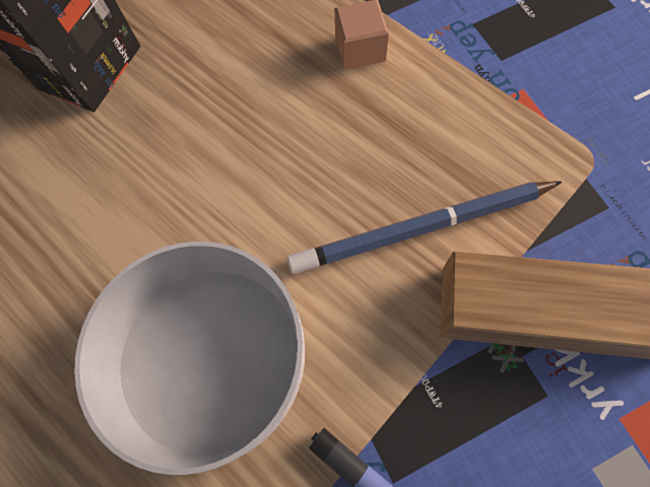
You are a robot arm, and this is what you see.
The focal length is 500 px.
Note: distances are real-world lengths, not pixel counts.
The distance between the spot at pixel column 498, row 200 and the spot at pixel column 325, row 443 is 135 millimeters.
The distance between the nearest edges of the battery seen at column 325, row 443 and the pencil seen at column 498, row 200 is 69 millimeters.
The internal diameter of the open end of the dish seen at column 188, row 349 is 85 millimeters.
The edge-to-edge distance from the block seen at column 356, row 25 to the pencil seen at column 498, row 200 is 93 millimeters.
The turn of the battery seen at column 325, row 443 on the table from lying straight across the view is 39 deg.
